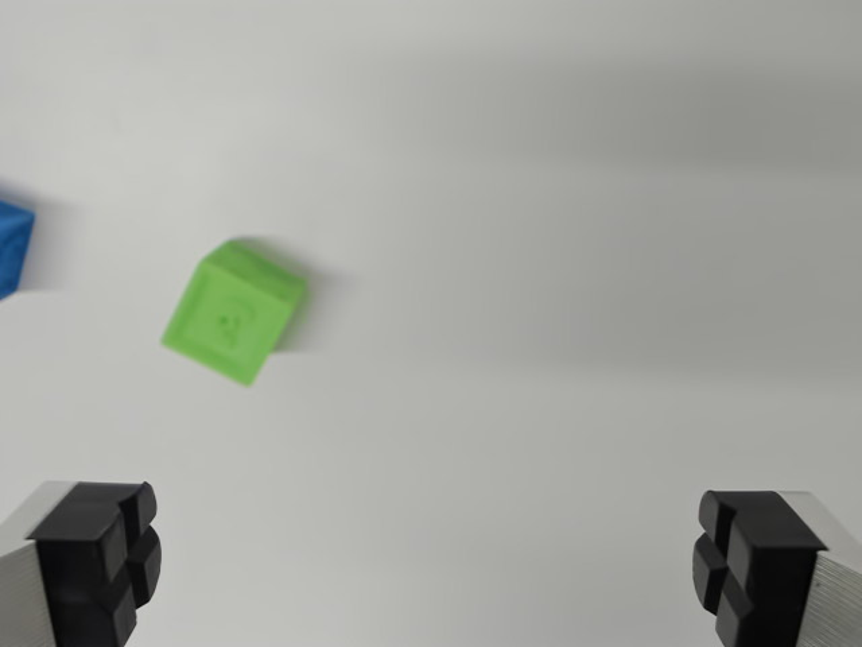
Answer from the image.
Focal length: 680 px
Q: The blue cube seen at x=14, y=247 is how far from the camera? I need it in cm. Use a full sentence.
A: The range from the camera to the blue cube seen at x=14, y=247 is 39 cm.
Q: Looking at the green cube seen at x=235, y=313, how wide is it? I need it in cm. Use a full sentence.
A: From the image, the width of the green cube seen at x=235, y=313 is estimated at 6 cm.
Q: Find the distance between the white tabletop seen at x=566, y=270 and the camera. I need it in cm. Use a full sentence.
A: The camera is separated from the white tabletop by 42 cm.
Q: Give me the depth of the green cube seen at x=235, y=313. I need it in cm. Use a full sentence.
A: The distance from the camera to the green cube seen at x=235, y=313 is 37 cm.
